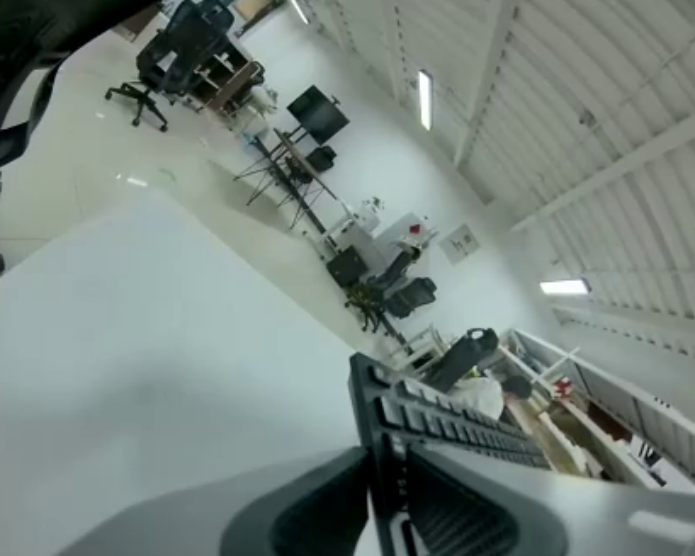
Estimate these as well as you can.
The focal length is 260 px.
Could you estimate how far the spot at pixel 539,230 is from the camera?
It's 3.20m away.
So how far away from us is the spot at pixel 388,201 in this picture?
4.40m or so.
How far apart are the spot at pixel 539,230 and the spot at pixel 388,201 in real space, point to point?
That's roughly 2.46m.
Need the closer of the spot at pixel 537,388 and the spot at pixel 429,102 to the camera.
The nearer one is the spot at pixel 537,388.
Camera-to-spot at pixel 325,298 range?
Its depth is about 2.82m.
